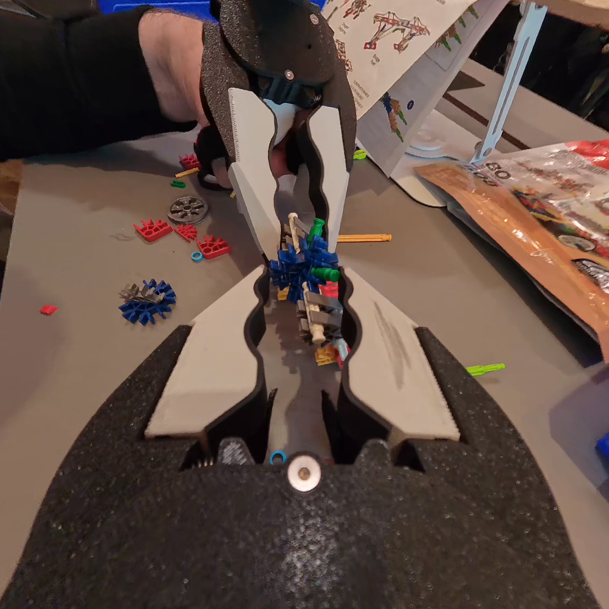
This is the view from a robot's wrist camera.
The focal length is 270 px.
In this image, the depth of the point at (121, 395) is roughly 7.1 centimetres.
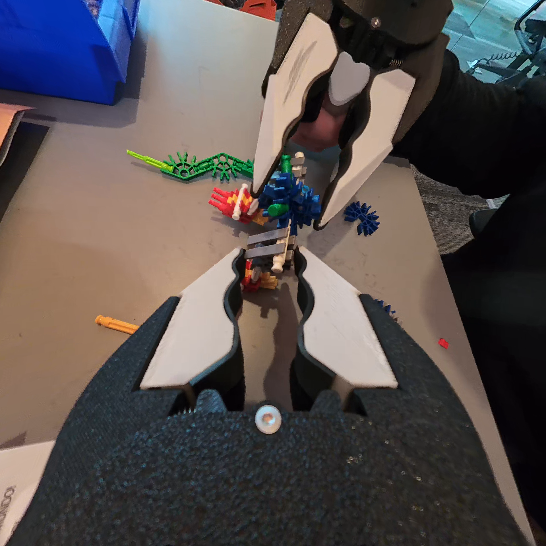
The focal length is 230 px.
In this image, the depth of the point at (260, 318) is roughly 18.2 centimetres.
